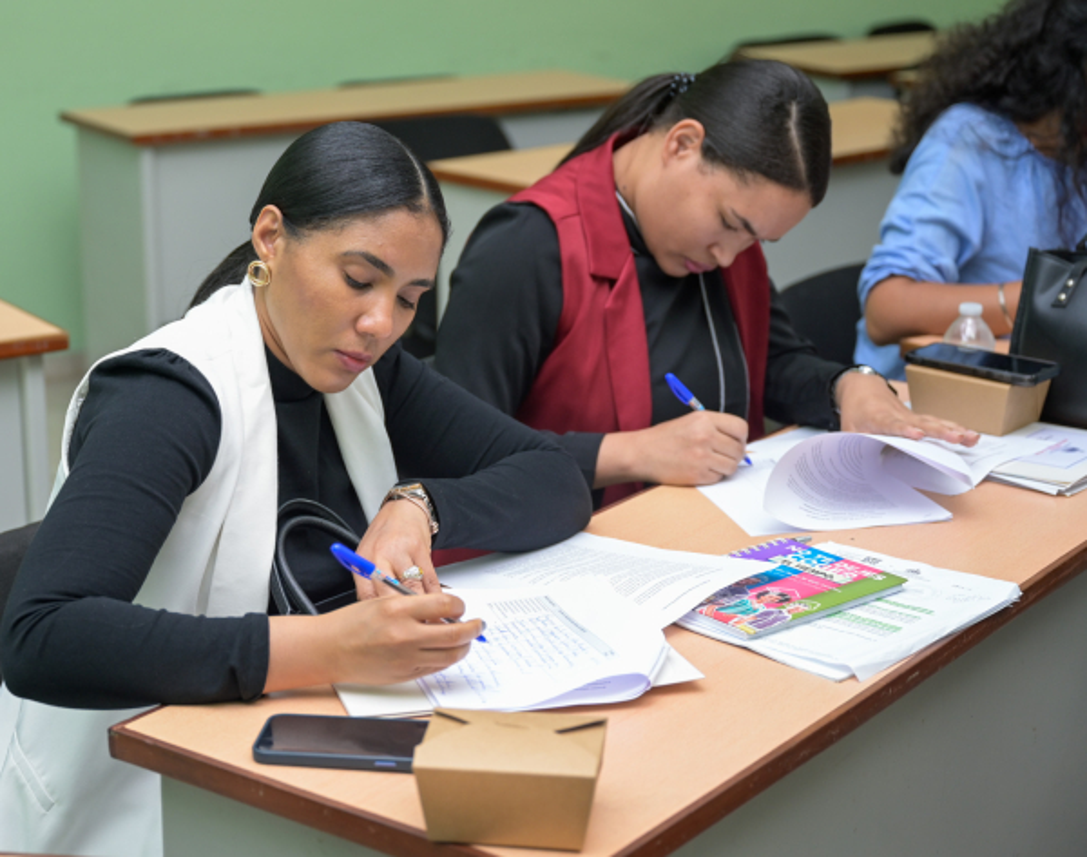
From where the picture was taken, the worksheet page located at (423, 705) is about 132 centimetres away.
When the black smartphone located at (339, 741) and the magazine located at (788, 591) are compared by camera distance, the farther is the magazine.
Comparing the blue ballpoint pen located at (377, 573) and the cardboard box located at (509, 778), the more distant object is the blue ballpoint pen.
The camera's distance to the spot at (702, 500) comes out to 180 centimetres.
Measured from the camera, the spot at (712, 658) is 144 centimetres away.
